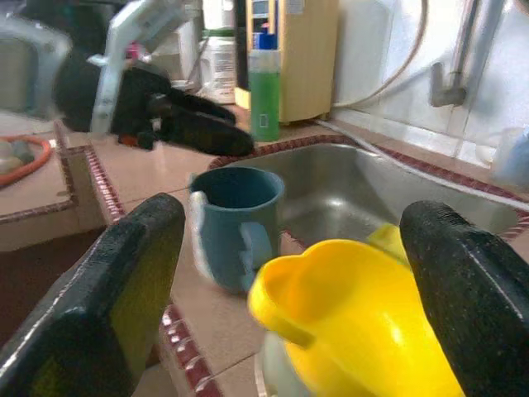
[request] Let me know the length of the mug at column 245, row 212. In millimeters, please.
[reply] 113 mm
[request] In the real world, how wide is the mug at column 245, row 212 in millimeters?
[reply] 72 mm
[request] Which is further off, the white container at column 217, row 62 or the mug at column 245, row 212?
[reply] The white container
